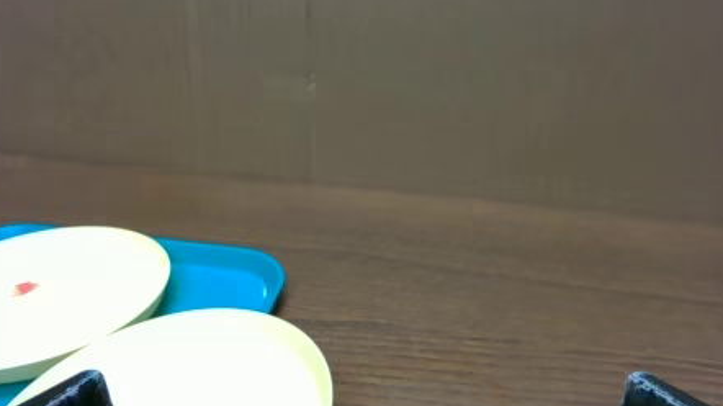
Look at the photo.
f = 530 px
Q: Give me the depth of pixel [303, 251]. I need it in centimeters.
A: 51.8 centimeters.
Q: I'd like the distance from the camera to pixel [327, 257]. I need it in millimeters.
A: 505 millimeters.
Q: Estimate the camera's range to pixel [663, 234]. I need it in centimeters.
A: 56.3 centimeters.
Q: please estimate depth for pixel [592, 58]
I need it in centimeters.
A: 53.5 centimeters.
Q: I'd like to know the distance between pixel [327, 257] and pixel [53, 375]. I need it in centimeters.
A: 24.6 centimeters.
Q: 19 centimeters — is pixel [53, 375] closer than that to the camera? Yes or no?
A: No.
